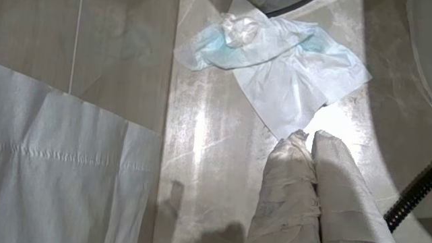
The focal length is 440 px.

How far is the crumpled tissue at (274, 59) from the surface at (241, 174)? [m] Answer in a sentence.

I get 0.172 meters.

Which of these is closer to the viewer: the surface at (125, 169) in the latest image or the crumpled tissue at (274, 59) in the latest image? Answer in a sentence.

The surface at (125, 169) in the latest image is closer to the camera.

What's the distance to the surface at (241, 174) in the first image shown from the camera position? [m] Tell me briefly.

0.625 meters from the camera.

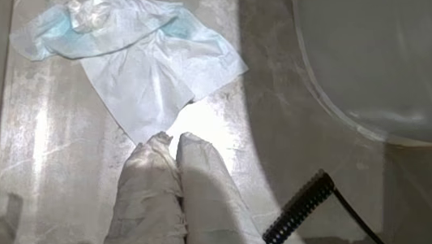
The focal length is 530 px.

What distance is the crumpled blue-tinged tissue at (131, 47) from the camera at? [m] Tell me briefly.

Estimated at 0.638 meters.

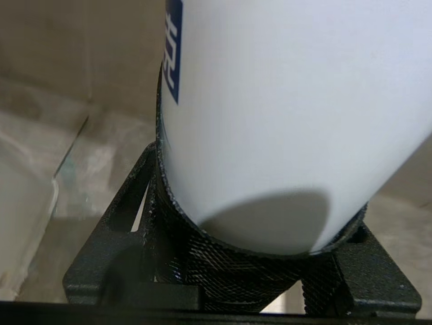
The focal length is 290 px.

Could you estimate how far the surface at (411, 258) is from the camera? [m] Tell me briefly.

0.426 meters.

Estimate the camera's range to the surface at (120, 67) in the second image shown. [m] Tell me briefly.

About 0.636 meters.

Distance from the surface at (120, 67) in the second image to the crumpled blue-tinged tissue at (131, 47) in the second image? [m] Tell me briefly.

About 0.027 meters, straight-line.

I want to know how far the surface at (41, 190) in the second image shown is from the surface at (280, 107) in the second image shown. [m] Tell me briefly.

Somewhere around 0.307 meters.

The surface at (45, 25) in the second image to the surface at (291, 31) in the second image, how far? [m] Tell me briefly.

Somewhere around 0.303 meters.

